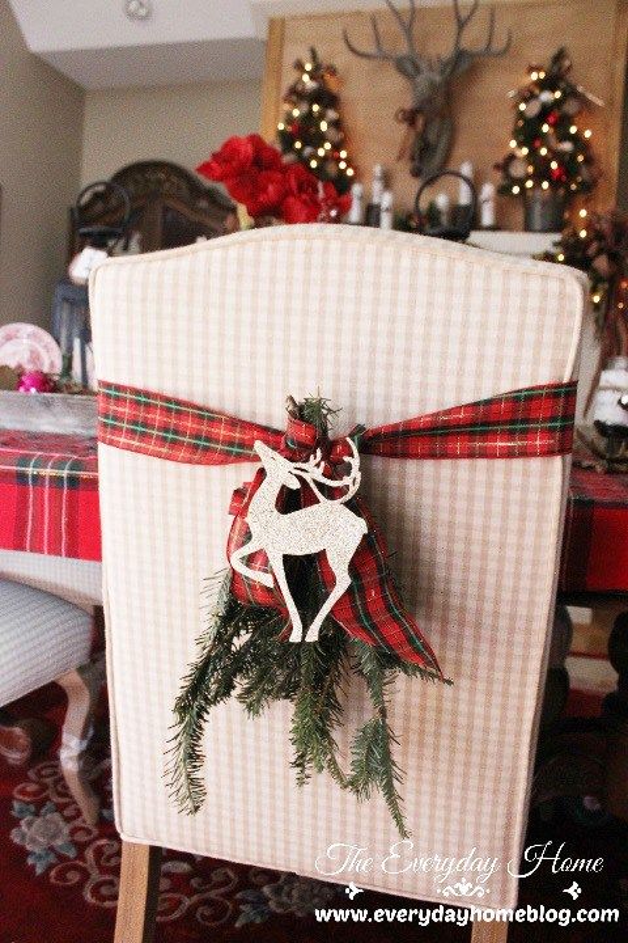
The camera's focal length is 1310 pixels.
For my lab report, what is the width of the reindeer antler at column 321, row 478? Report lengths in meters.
0.06
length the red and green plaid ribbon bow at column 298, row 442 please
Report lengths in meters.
0.46
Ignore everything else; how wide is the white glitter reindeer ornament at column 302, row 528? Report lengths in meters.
0.11
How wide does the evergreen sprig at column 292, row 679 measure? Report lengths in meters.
0.28
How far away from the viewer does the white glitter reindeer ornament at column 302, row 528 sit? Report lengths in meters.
1.24
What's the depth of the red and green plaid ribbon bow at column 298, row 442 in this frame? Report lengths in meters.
1.26
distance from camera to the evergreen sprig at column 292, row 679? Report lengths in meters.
1.35
